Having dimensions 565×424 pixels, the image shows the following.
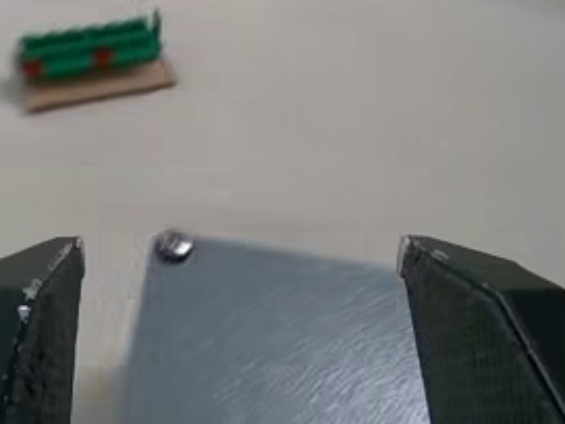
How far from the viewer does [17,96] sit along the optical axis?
0.261m

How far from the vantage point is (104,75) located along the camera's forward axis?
265mm

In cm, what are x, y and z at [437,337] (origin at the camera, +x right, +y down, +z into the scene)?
(1.6, 1.3, 9.1)

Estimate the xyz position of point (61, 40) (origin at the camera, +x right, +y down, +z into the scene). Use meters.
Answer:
(-0.070, -0.054, 0.252)

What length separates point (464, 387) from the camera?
84mm

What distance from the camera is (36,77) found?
0.252m

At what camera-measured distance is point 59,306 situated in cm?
8.0

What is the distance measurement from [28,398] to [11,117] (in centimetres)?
20.6

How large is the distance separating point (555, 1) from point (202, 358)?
0.794 feet

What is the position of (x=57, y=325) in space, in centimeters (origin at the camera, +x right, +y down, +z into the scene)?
(-2.2, 1.1, 7.9)

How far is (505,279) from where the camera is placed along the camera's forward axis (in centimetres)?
8.1

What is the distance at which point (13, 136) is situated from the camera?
0.252 meters

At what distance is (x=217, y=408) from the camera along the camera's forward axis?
0.154m

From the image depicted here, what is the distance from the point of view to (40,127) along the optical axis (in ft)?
0.836
